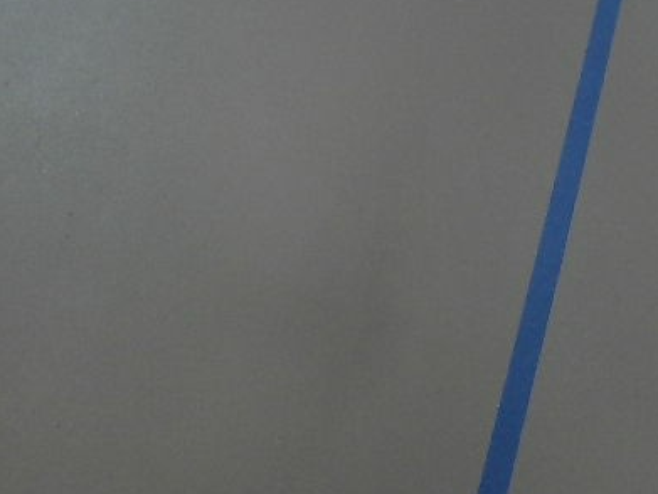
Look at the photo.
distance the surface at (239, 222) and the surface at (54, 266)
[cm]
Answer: About 8 cm, straight-line.
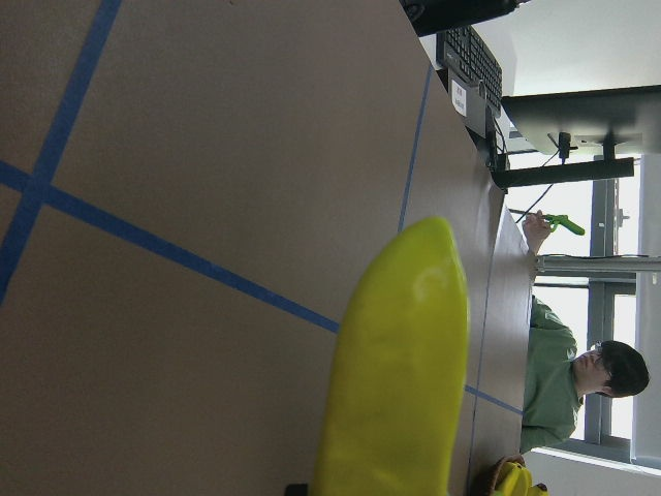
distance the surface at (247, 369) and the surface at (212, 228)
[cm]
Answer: About 11 cm, straight-line.
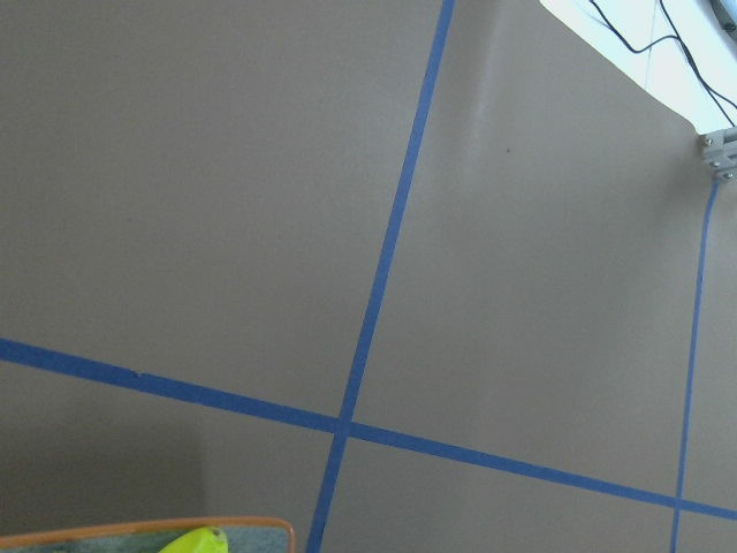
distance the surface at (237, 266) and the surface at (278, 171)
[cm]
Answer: About 7 cm, straight-line.
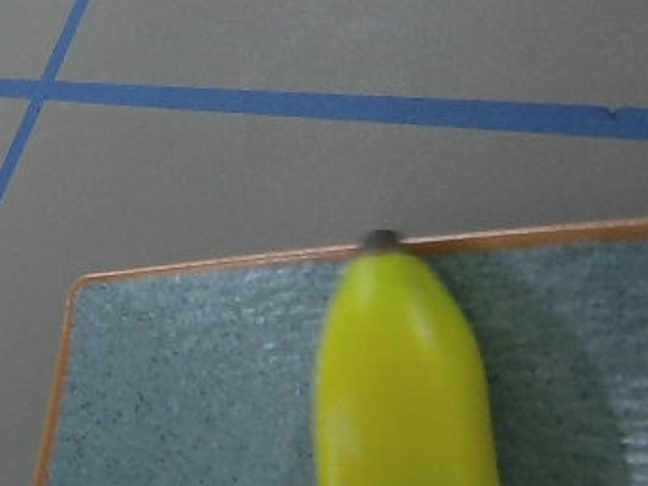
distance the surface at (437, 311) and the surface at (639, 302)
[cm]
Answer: About 4 cm, straight-line.
